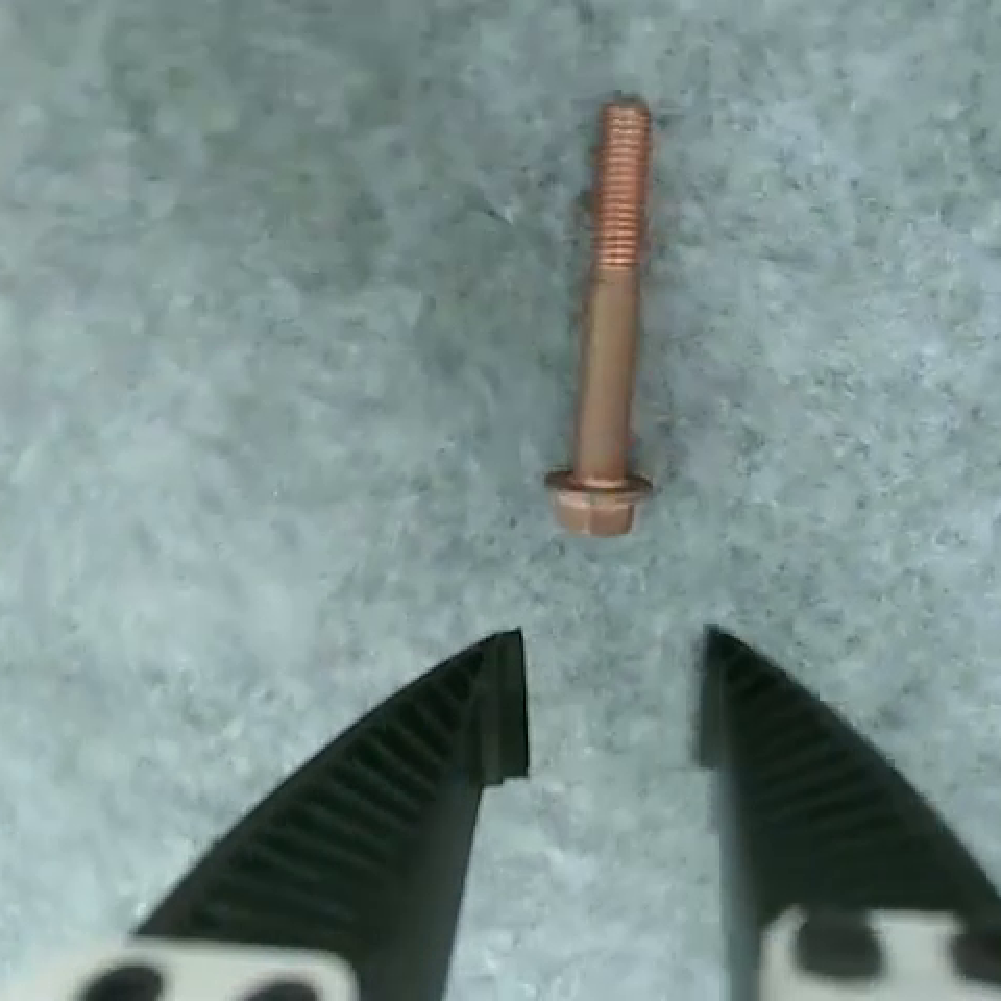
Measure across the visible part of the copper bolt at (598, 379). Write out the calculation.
Real size ≈ 7.5 cm
Opposite edges: (598, 534), (600, 109)
Apparent size = √((600 - 598)² + (534 - 109)²) = 425 px
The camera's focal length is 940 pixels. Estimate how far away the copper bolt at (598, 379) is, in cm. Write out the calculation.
Distance = focal length × real size / apparent size = 940 × 7.5 / 425 = 16.6 cm
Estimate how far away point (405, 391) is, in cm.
18.2
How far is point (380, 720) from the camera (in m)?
0.11
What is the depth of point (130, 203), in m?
0.17
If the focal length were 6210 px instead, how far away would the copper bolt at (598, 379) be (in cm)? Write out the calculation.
Distance = focal length × real size / apparent size = 6210 × 7.5 / 425 = 109.6 cm
